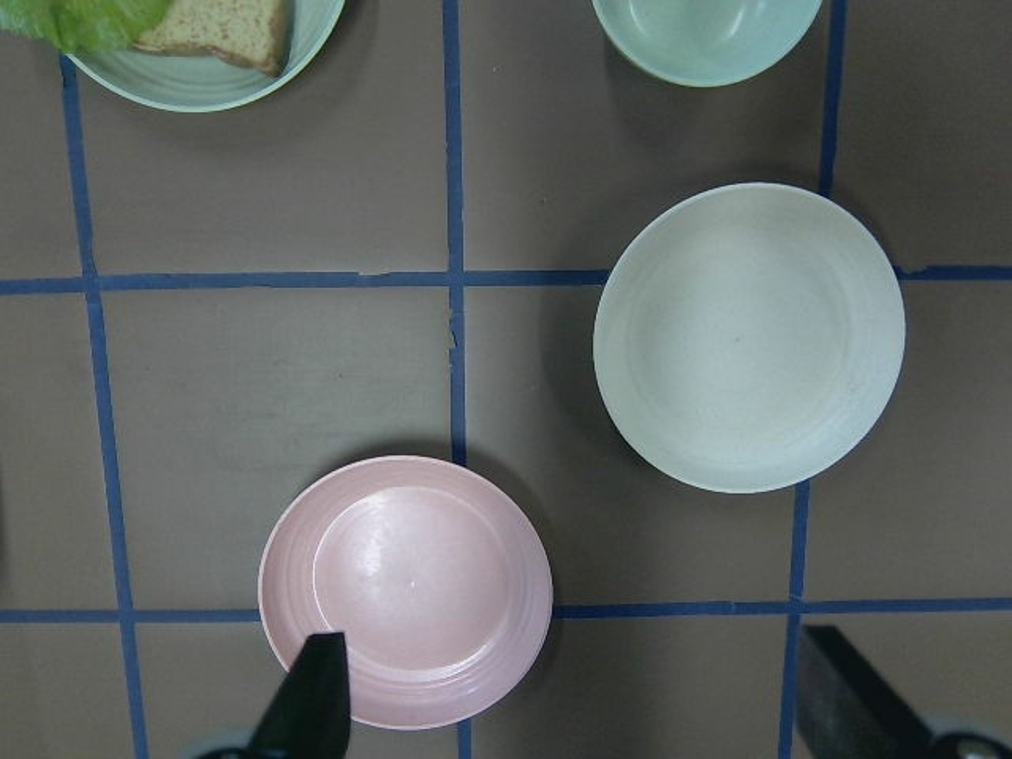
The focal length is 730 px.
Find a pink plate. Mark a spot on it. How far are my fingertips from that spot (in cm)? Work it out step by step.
Where the fingertips would meet: pixel (566, 644), depth ≈ 16.0 cm
Pink plate: pixel (402, 552), depth ≈ 53.1 cm
Ahead = object depth − fingertip depth = 53.1 − 16.0 = 37.1 cm
Right of the fingertips ≈ -9.2 cm
Down from the fingertips ≈ 6.8 cm
Straight-line distance = √(ahead² + right² + down²) = √(37.1² + (-9.2)² + 6.8²) = 38.8 cm
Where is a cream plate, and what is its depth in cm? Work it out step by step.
Pixel: (750, 331)
Opposite edges: (595, 337), (903, 337)
Apparent size = 903 − 595 = 308 px
Actual size ≈ 20.0 cm
Distance = focal length × actual size ÷ apparent size = 730 × 20.0 ÷ 308 = 47.4 cm
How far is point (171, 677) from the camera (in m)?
0.548
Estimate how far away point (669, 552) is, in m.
0.530
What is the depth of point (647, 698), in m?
0.552
